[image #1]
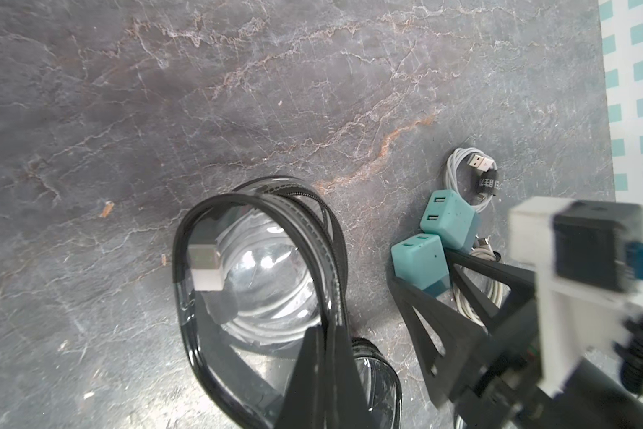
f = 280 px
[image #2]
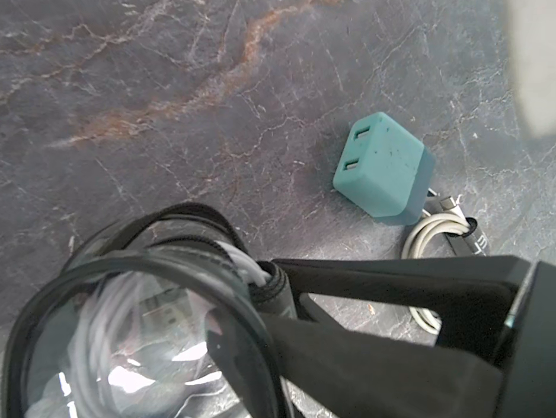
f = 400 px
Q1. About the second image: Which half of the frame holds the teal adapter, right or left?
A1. right

